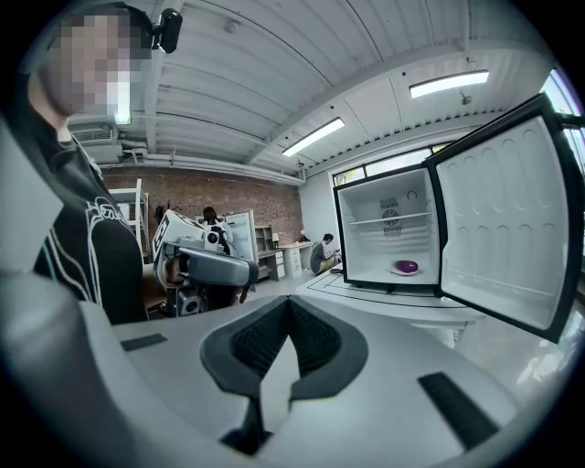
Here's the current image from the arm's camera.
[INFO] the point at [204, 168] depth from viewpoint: 2.3m
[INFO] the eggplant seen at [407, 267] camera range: 0.5m
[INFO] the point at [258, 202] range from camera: 3.3m
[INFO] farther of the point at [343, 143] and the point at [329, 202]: the point at [329, 202]
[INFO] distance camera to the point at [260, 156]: 2.7m
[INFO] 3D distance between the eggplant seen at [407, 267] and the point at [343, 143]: 3.2m
